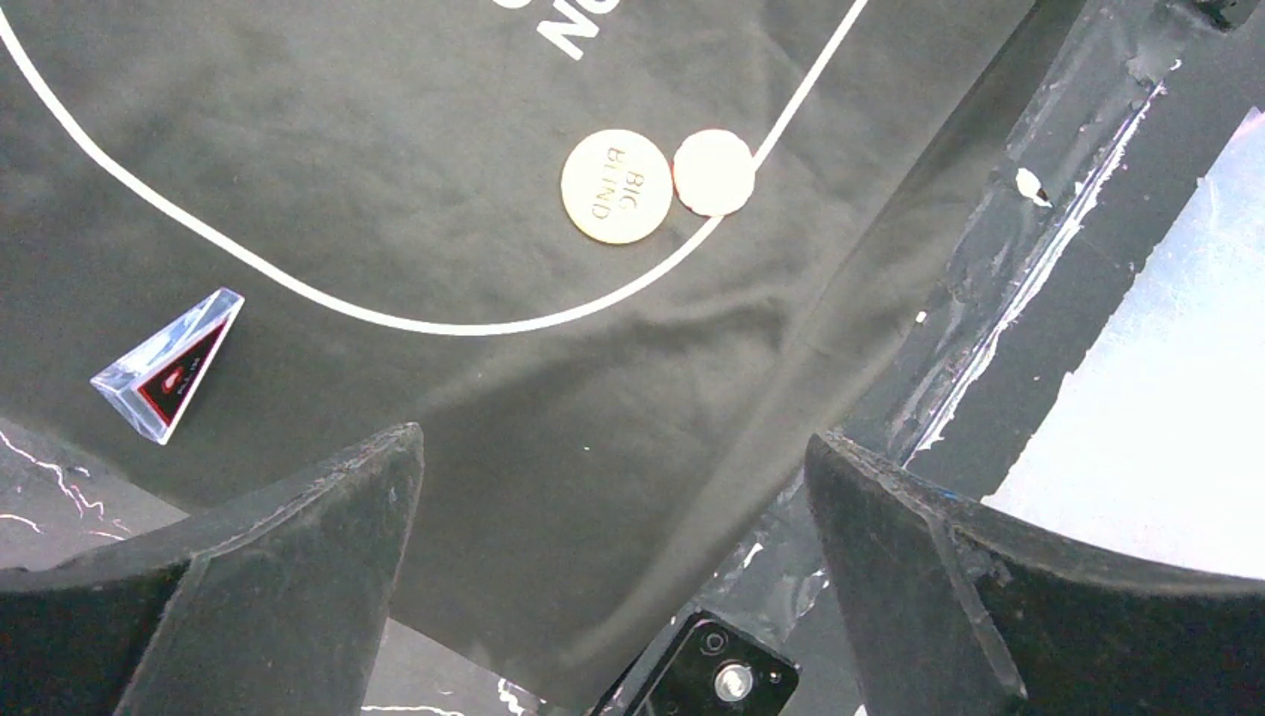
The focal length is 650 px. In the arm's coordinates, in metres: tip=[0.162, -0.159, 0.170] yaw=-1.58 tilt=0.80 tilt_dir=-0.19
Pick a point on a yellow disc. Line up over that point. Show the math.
Yellow disc: pixel (616, 172)
Where the gripper would land: (551, 372)
Error right in the image ≈ 0.029 m
Error up in the image ≈ 0.091 m
Image right, in the arm's axes = (cos(yaw), sin(yaw)) = (cos(-1.58), sin(-1.58)) = (-0.009, -1.000)
Image up, in the arm's axes = (-sin(yaw), cos(yaw)) = (1.000, -0.009)
Move = error right × image right + error up × image up = 0.029 × (-0.009, -1.000) + 0.091 × (1.000, -0.009) = (0.091, -0.030) m
New position = tip + move = (0.162, -0.159) + (0.091, -0.030) = (0.253, -0.189) m
Length of the move = √(0.091² + (-0.030)²) = 0.096 m
Lined up before the move (within 0.02 m)? 0.096 ≥ 0.02, so no
